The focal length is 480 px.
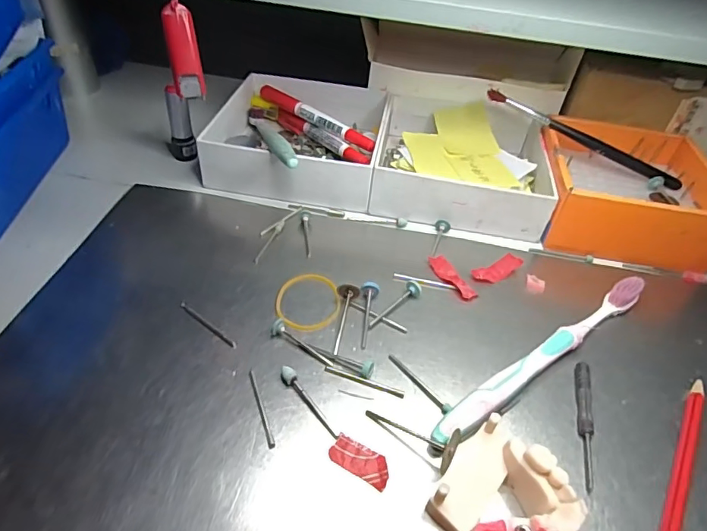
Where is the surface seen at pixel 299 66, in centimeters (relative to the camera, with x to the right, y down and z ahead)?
(-7.0, -25.6, 62.2)

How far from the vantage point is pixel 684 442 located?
0.239 m

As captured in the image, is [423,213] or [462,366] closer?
[462,366]

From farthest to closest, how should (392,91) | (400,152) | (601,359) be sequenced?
(392,91) → (400,152) → (601,359)

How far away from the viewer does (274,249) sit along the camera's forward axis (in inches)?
12.92

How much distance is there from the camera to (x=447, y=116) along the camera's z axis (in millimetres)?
433

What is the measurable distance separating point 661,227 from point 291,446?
0.283 metres

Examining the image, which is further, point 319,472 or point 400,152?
point 400,152

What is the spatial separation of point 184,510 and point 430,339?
15.2cm

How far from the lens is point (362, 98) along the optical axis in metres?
0.446

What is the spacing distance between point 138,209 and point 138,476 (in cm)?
20.7

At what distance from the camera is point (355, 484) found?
0.216 metres

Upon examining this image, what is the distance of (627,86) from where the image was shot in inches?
15.49

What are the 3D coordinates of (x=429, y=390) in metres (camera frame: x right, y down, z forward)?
(0.040, 0.066, 0.255)

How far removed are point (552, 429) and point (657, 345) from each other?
0.104 meters

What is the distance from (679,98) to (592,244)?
15.3cm

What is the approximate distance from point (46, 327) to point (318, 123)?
0.824 ft

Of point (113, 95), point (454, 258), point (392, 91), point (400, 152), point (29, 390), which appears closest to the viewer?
point (29, 390)

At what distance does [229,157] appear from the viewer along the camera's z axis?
0.358 metres

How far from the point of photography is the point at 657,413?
0.256m

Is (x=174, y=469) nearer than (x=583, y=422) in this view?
Yes

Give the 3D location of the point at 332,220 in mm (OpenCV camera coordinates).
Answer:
(-16, -34, 360)

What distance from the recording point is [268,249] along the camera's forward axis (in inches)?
12.92
